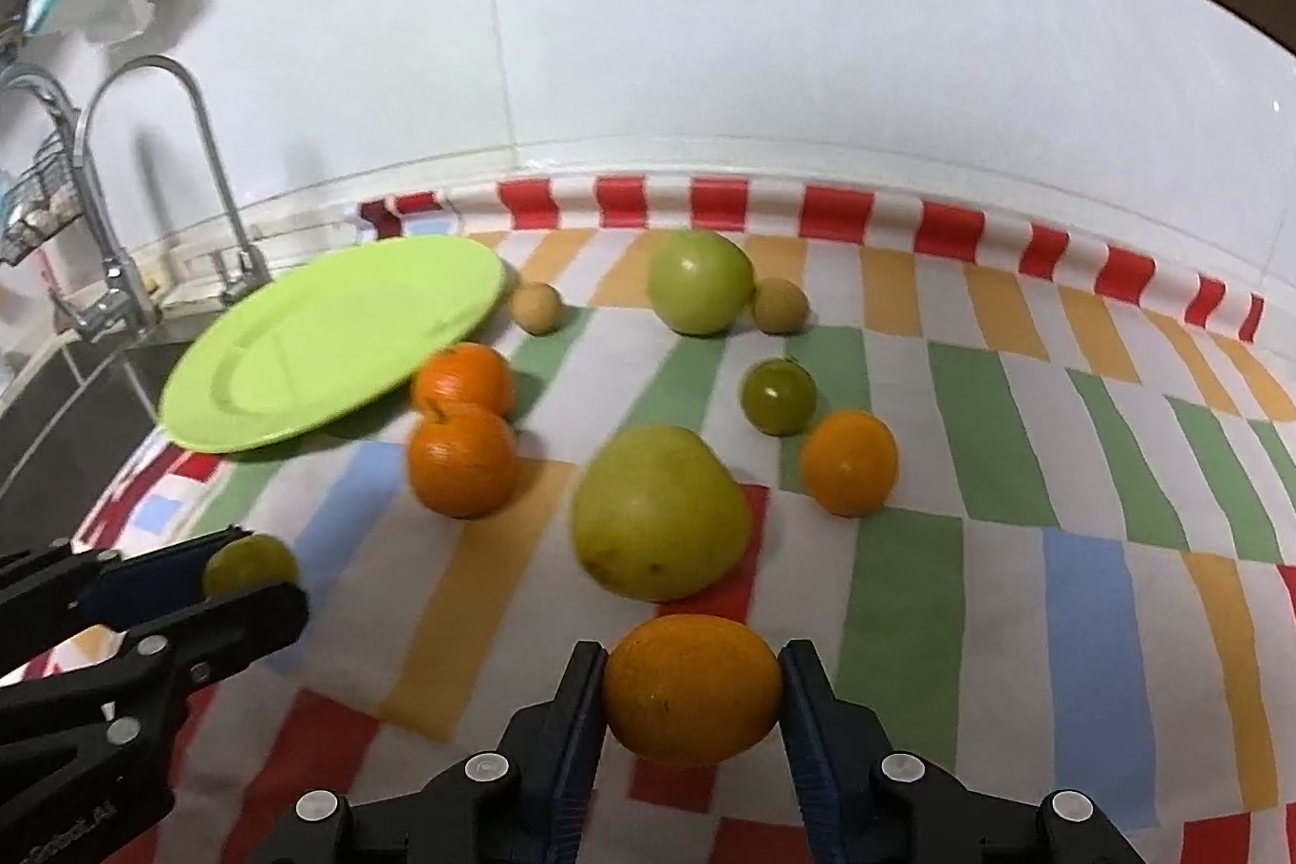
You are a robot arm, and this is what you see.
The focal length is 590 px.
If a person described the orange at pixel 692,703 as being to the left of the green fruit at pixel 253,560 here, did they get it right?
no
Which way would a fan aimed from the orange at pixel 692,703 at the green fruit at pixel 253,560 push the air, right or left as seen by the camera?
left
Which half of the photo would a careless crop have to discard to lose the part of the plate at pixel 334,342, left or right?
left
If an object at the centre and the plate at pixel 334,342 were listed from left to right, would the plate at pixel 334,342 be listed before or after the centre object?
before
